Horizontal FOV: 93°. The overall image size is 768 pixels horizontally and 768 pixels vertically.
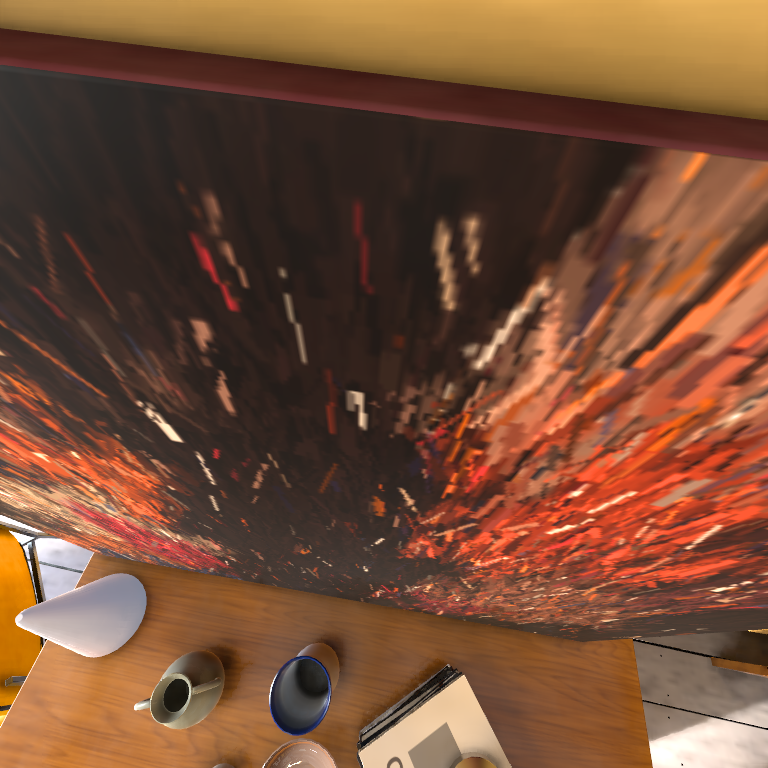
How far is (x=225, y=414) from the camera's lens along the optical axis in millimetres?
235

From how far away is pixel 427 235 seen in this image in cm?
11.8

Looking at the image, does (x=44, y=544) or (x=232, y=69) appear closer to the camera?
(x=232, y=69)

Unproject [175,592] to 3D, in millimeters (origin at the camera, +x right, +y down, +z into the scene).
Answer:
(-525, 525, 906)

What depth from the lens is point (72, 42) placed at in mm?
110

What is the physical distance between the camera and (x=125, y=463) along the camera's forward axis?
0.34 metres

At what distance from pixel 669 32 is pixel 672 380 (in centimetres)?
11.8

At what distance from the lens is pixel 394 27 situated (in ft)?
0.34

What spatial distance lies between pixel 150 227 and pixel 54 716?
1191mm

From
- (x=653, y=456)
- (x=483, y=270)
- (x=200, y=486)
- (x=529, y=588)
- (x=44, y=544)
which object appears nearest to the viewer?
(x=483, y=270)

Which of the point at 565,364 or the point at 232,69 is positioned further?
the point at 565,364

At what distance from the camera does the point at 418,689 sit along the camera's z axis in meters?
0.82

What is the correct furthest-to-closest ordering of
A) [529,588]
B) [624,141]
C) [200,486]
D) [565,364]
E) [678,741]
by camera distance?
[678,741] > [529,588] > [200,486] > [565,364] > [624,141]

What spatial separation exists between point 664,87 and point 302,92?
0.342ft

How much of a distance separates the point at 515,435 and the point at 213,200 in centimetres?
18.0

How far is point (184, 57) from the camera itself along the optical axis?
108mm

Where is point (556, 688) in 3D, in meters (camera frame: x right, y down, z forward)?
(0.404, 0.712, 0.843)

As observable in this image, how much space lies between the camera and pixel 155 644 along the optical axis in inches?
33.51

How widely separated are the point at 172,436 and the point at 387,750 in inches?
30.54

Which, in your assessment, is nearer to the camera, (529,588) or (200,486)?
(200,486)

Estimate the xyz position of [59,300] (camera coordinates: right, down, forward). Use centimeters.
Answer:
(-15.4, -4.0, 17.1)

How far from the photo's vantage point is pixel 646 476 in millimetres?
218

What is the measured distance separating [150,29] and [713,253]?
0.612ft
